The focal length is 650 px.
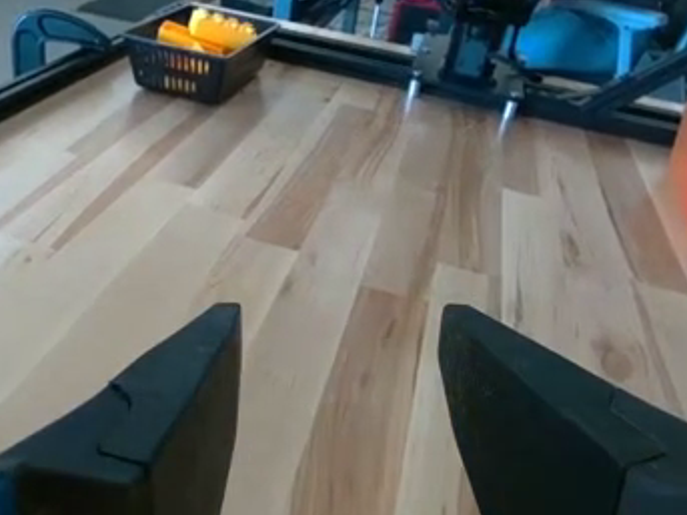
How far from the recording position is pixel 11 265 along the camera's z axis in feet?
1.19

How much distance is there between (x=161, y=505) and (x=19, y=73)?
70.1cm

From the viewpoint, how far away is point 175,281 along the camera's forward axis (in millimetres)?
378

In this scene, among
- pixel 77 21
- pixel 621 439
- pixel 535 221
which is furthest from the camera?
pixel 77 21

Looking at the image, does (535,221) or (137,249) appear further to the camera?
(535,221)

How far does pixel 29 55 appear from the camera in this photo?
63.3cm

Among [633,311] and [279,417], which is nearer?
[279,417]

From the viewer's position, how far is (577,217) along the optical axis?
0.54 meters

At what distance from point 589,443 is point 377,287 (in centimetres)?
34.3

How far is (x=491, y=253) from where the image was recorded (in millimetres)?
469

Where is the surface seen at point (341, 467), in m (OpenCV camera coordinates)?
(-0.002, 0.092, 0.292)

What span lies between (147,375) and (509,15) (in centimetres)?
69.4

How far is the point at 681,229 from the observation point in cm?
55.2

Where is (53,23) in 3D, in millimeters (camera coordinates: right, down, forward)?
(-293, -236, 620)

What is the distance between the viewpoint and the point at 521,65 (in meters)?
0.75

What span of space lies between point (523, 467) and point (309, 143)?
0.51m

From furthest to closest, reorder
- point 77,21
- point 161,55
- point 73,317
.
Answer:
point 77,21, point 161,55, point 73,317

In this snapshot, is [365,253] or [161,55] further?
[161,55]

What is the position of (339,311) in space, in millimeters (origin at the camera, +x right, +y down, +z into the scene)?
(-3, 31, 383)

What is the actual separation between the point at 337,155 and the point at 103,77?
26.0 cm

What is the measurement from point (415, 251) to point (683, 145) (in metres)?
0.33

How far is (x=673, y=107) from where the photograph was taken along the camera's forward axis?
2.550ft

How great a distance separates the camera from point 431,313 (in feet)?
1.30
